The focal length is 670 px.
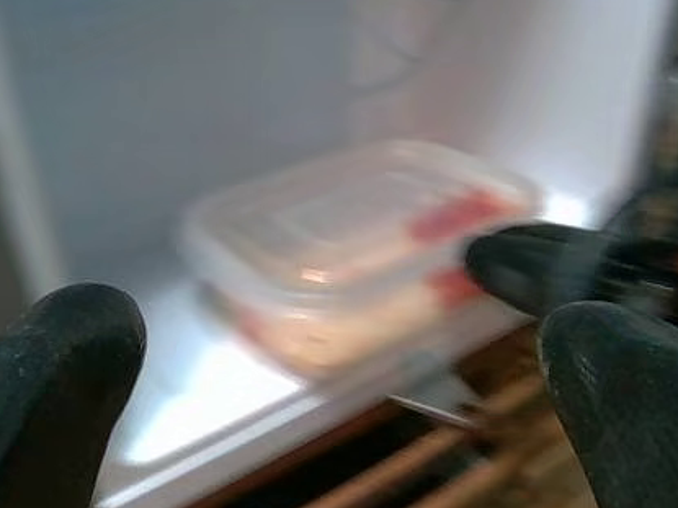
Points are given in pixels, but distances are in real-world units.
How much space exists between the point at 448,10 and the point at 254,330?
297 mm

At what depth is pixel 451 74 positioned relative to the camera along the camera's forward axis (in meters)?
0.526

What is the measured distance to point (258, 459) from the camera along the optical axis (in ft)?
1.041

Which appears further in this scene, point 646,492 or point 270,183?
point 270,183

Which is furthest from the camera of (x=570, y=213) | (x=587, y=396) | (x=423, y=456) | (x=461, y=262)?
(x=570, y=213)

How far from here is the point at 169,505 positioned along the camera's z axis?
29.0 cm

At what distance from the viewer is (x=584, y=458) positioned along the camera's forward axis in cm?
9.3

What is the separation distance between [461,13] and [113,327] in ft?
1.532

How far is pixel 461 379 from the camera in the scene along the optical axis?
39.7 centimetres

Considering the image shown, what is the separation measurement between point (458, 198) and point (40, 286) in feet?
0.799

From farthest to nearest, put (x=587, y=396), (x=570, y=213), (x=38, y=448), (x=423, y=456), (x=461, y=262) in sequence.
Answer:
(x=570, y=213)
(x=423, y=456)
(x=461, y=262)
(x=587, y=396)
(x=38, y=448)

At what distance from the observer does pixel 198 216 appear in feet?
1.192

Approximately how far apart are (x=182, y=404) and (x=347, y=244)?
116 millimetres

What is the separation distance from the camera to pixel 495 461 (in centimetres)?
34.7

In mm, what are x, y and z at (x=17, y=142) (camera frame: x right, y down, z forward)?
(-99, -34, 197)

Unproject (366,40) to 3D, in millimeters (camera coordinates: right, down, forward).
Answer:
(21, -168, 526)

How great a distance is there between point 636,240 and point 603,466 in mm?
120

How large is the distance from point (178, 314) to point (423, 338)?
0.463 feet

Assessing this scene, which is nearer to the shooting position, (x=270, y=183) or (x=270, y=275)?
(x=270, y=275)

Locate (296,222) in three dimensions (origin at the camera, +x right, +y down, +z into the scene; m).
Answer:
(-0.024, -0.017, 0.361)

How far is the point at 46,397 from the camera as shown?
6.7 centimetres

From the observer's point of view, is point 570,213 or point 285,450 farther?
point 570,213

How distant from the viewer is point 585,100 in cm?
44.9
